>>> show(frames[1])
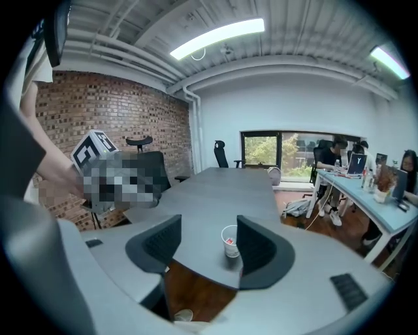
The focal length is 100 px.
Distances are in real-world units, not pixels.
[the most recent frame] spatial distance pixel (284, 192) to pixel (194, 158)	8 feet
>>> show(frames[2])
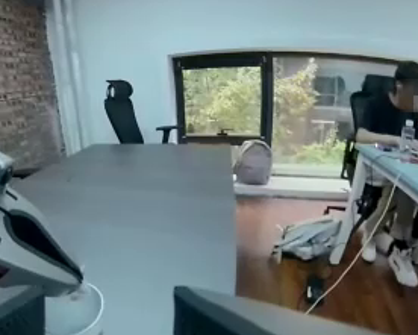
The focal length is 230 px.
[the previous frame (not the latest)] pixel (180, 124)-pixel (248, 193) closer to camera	pixel (248, 193)
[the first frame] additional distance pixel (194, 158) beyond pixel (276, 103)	3 feet
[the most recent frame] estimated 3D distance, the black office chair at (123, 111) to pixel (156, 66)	2 feet
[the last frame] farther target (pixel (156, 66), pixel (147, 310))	pixel (156, 66)
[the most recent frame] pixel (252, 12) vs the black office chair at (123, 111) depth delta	1 foot
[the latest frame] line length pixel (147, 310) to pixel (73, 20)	8 feet
